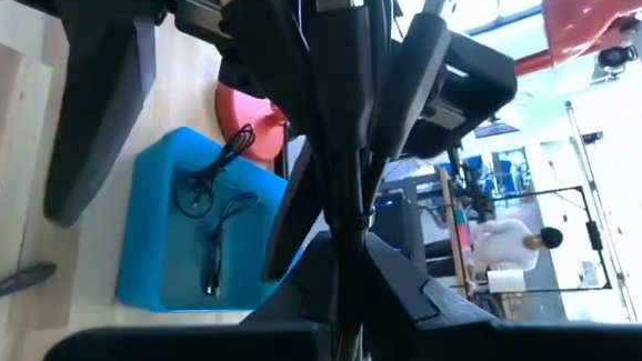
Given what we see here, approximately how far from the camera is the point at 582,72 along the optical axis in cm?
383.6

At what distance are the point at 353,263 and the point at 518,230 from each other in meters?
3.507

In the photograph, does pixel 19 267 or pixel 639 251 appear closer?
pixel 19 267

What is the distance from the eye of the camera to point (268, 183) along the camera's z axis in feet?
1.752

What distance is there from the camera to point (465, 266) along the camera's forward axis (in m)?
2.868

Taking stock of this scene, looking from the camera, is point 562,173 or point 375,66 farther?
point 562,173

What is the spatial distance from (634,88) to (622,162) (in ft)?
2.541

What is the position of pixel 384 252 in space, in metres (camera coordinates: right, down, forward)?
(0.016, 0.018, 0.090)

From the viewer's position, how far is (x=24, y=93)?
310mm

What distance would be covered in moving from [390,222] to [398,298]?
2925 mm

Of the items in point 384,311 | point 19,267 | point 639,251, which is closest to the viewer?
point 384,311

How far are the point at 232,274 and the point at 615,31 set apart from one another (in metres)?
0.539

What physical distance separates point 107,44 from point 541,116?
4749 mm

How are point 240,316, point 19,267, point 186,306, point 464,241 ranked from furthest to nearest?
point 464,241
point 240,316
point 186,306
point 19,267

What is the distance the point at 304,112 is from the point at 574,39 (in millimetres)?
408

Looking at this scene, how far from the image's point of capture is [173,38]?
488mm

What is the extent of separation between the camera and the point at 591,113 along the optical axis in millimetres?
3922

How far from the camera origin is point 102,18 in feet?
0.316

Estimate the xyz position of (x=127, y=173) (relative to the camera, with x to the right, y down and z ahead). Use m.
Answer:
(-0.208, -0.007, 0.383)

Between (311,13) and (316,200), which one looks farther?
(316,200)

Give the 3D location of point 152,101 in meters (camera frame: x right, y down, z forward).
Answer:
(-0.203, -0.095, 0.433)

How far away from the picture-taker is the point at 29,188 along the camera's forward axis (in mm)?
298

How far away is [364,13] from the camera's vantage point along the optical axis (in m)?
0.078
